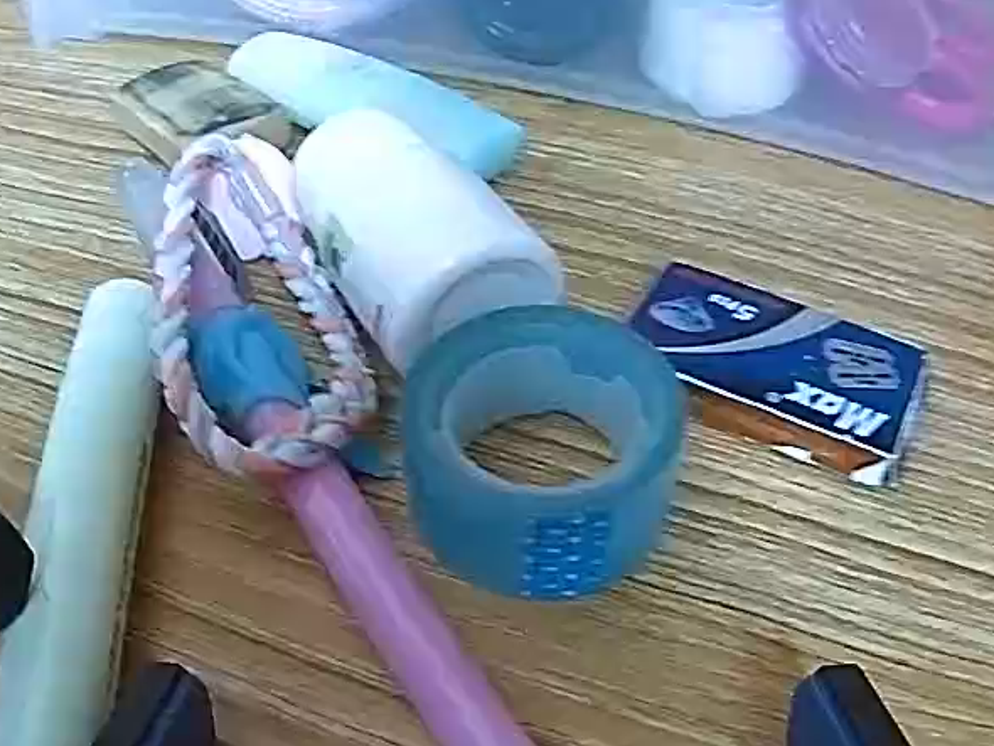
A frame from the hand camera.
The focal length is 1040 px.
If a robot asked for the leftmost of the pale green tube seen at column 59, row 657 and the teal tape roll seen at column 536, row 543 picked the pale green tube seen at column 59, row 657, did it make a mistake?
no
As the camera sees it, on which side, left or right, is the teal tape roll seen at column 536, row 543 free to be touched without a sideways swipe also catching the pale green tube seen at column 59, row 657?
right
To drag a selection box from the center of the pale green tube seen at column 59, row 657 to the center of the teal tape roll seen at column 536, row 543 in top-origin pixel coordinates, would the y displacement be negative or positive?
negative
If a loop walks image rows from top to bottom, which of the teal tape roll seen at column 536, row 543 or the pale green tube seen at column 59, row 657 does it hit last?
the pale green tube
